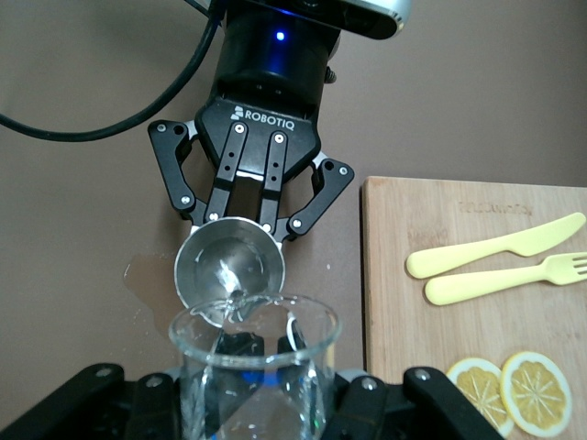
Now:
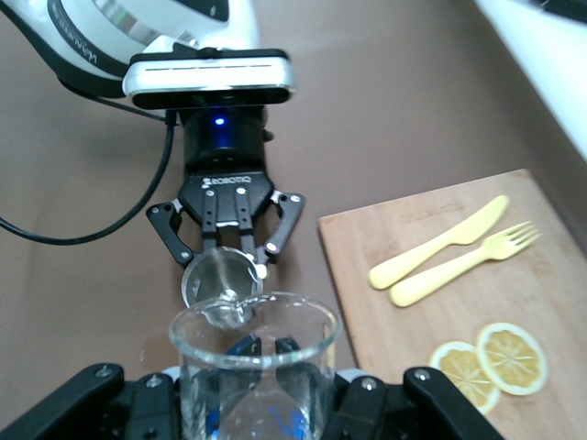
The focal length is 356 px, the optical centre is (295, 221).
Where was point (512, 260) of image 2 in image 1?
[567, 289]
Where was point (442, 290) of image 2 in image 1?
[482, 298]
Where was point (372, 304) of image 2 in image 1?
[402, 292]
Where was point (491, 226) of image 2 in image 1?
[556, 244]
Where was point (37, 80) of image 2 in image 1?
out of view
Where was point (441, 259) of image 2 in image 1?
[492, 265]
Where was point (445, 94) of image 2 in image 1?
[547, 74]
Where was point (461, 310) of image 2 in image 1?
[497, 326]
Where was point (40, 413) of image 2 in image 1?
on the gripper
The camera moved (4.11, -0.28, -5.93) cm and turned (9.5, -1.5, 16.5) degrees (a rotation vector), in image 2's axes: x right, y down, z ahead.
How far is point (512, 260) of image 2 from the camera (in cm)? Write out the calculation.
Match in image 1: (567, 289)
Lens distortion: small
With the camera's turn undone = (567, 289) rotated by (-9.5, 1.5, -16.5) degrees = (607, 267)
Disparity in x = 607 − 512 = 95 px
Pixels from centre = 607 − 295 = 312 px
Depth = (focal length × move right − pixels from centre × move ahead) ÷ disparity = (356 × 4.11 − 312 × (-5.93)) ÷ 95 = (1463.16 − (-1850.16)) ÷ 95 = 3313.32 ÷ 95 = 34.9 cm
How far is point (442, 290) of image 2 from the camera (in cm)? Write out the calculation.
Match in image 1: (482, 298)
Lens distortion: small
With the camera's turn undone = (482, 298) rotated by (-9.5, 1.5, -16.5) degrees = (525, 301)
Disparity in x = 525 − 442 = 83 px
Pixels from centre = 525 − 295 = 230 px
Depth = (focal length × move right − pixels from centre × move ahead) ÷ disparity = (356 × 4.11 − 230 × (-5.93)) ÷ 83 = (1463.16 − (-1363.9)) ÷ 83 = 2827.06 ÷ 83 = 34.1 cm
